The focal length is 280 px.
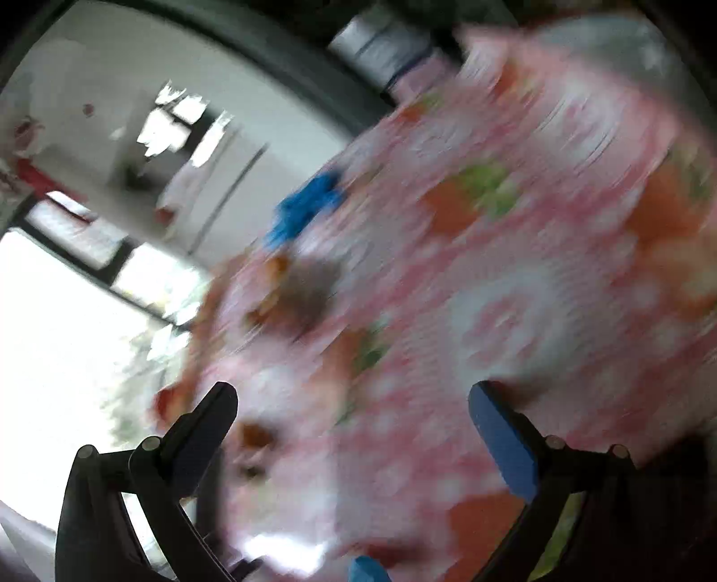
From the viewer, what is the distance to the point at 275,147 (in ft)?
3.478

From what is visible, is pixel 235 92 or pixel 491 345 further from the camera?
pixel 235 92

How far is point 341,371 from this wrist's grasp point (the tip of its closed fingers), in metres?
0.087

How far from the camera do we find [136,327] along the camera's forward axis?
91.92 inches

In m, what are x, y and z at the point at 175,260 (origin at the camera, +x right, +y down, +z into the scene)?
(-1.274, -0.331, 1.681)

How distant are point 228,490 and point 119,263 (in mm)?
2079

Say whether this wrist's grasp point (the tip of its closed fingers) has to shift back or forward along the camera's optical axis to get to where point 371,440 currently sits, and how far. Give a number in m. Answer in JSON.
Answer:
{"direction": "forward", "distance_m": 0.034}

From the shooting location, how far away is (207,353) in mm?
543

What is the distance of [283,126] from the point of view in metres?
0.976

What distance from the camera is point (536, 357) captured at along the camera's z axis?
114mm

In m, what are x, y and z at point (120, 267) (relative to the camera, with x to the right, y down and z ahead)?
(-1.729, -0.293, 1.510)

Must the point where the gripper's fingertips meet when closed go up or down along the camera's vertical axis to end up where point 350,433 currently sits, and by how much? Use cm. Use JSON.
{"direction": "down", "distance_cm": 5.3}

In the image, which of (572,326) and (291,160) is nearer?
(572,326)

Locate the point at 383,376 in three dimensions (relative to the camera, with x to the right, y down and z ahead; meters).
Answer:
(0.022, 0.048, 0.181)

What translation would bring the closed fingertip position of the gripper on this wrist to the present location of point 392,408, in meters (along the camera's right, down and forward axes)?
(0.025, 0.028, 0.036)

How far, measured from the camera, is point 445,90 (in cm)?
30.0

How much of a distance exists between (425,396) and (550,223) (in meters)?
0.132

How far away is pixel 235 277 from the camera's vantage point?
2.071 feet

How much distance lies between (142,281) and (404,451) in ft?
7.328

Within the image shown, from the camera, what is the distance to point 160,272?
5.772ft

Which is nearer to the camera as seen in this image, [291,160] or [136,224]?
[291,160]

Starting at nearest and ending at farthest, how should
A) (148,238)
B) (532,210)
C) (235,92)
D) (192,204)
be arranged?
(532,210) → (235,92) → (192,204) → (148,238)

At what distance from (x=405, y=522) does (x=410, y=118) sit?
1.506 ft

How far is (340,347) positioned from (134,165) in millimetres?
2205

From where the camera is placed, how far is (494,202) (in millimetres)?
172

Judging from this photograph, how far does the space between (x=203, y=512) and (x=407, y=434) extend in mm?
332

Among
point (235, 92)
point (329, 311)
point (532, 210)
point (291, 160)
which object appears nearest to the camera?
point (532, 210)
